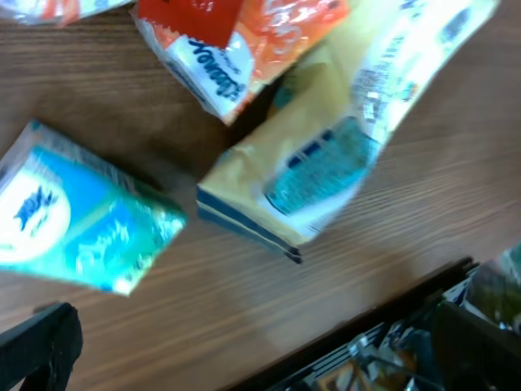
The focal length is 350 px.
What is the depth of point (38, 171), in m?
0.120
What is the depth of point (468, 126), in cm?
33.0
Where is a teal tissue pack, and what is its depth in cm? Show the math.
Pixel: (72, 224)
Opposite edges: (42, 276), (109, 163)
Size in the image = sqrt((109 - 42)**2 + (276 - 163)**2) = 131 px
Actual size ~ 5.3 cm
Distance from the camera = focal length * actual size / size in the image = 350 * 5.3 / 131 = 14.2 cm
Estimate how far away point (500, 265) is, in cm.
223.8
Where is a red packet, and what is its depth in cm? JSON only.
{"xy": [202, 20], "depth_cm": 11.1}
